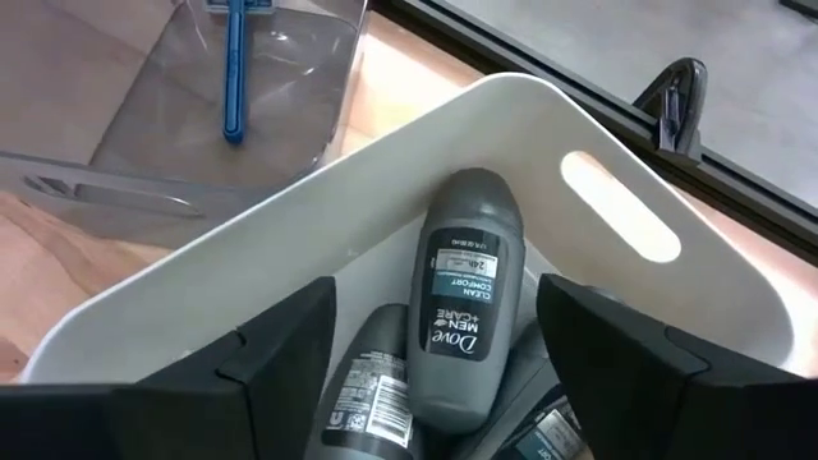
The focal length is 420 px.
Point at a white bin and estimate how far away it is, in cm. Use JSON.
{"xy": [336, 225], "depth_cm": 16.6}
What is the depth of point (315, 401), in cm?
8.9
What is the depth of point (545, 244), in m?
0.204
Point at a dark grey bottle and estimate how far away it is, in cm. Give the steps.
Position in the image: (469, 261)
Endpoints: (443, 432), (484, 170)
Apparent size = sqrt((484 - 443)^2 + (432 - 170)^2) = 265 px
True size: about 11.3 cm
Distance = focal length * true size / apparent size = 420 * 11.3 / 265 = 17.9 cm
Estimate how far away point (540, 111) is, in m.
0.170
